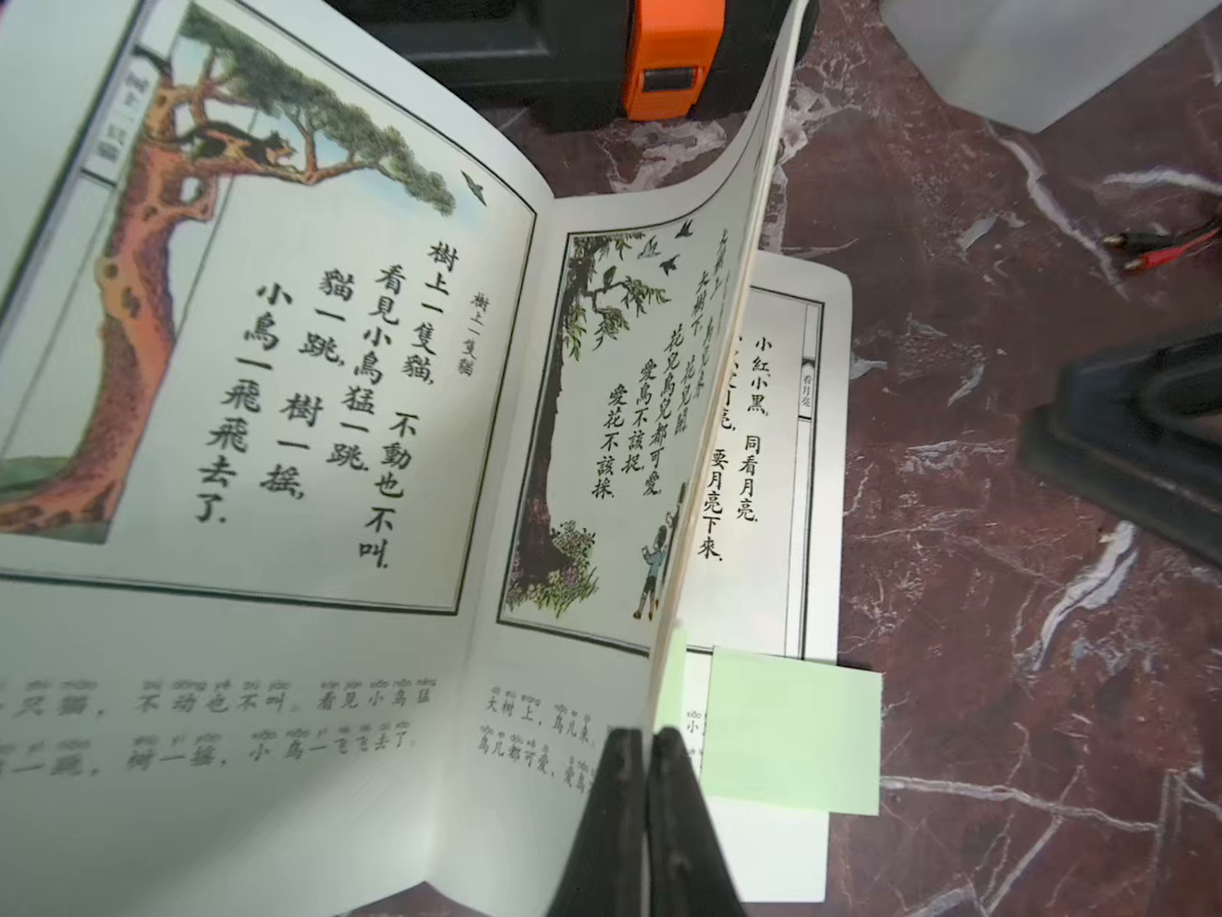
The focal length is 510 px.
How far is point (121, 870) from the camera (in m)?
0.126
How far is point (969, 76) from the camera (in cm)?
28.8
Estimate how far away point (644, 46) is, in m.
0.208
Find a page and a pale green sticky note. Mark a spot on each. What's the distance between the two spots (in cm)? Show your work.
Page: at (644, 259), depth ~ 20.5 cm
Pale green sticky note: at (792, 727), depth ~ 21.2 cm
Difference across the image ~ 18.8 cm
Depth difference = 21.2 - 20.5 = 0.7 cm
Total distance = sqrt(difference across the image**2 + depth difference**2) = sqrt(18.8**2 + 0.7**2) = 18.8 cm
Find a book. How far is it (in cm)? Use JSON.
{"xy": [360, 425], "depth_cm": 16.6}
